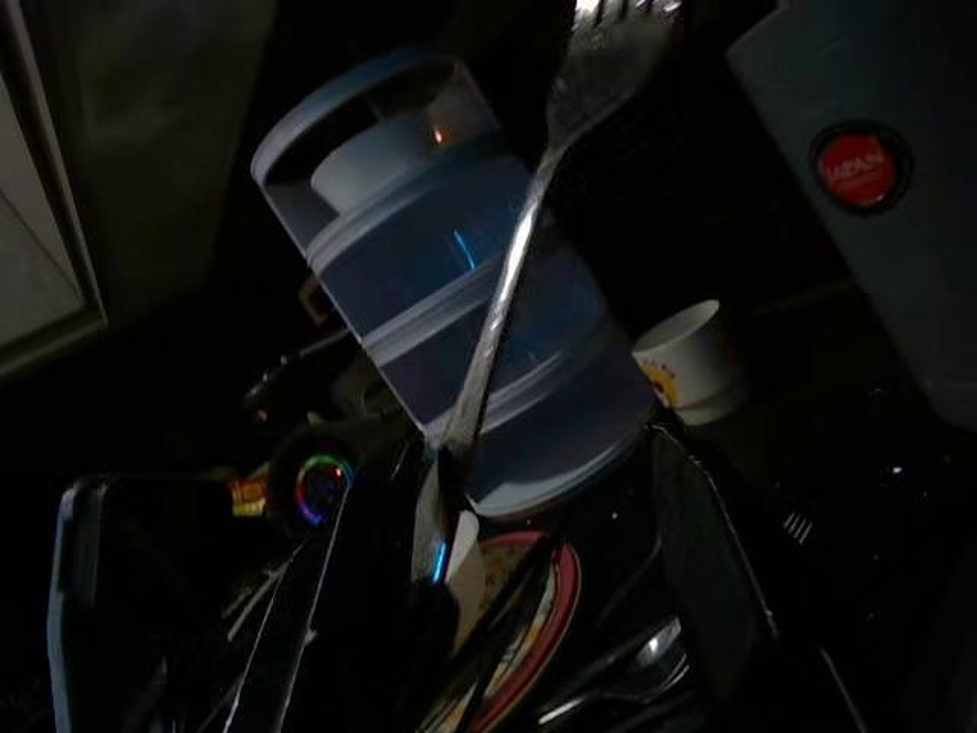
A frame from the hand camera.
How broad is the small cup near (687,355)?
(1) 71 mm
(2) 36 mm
1
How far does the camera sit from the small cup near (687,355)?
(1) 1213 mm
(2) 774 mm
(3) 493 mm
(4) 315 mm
3
